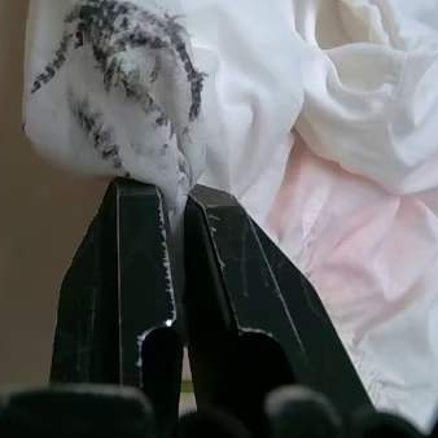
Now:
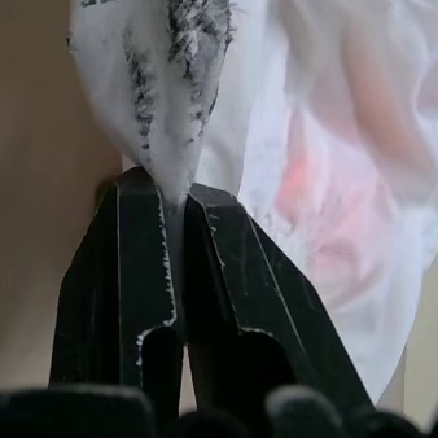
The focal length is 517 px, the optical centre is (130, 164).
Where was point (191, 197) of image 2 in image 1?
on the gripper
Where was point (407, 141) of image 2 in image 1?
[408, 197]
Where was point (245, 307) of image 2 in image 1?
on the gripper
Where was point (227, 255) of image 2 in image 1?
on the gripper
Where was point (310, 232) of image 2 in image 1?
hidden
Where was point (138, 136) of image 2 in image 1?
moved
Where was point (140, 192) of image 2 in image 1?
on the gripper
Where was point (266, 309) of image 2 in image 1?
on the gripper
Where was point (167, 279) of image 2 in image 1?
on the gripper
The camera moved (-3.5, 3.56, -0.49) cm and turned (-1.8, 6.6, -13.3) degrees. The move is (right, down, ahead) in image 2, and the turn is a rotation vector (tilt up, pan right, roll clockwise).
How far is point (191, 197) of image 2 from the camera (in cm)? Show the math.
Match in image 1: it moves with the camera, so can't triangulate
Estimated depth ≈ 7.6 cm
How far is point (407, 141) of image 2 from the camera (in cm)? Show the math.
Match in image 1: (408, 197)
Lens distortion: small
Without the rotation = (408, 197) rotated by (1.8, -6.6, 13.3) degrees = (323, 233)
Shift in y = 233 - 141 = 92 px
Pixels from centre = 233 - 164 = 69 px
Depth = (focal length × move down - pixels from centre × move ahead) / shift = (517 × 3.56 - 69 × (-0.49)) / 92 = (1840.52 - (-33.81)) / 92 = 1874.33 / 92 = 20.4 cm
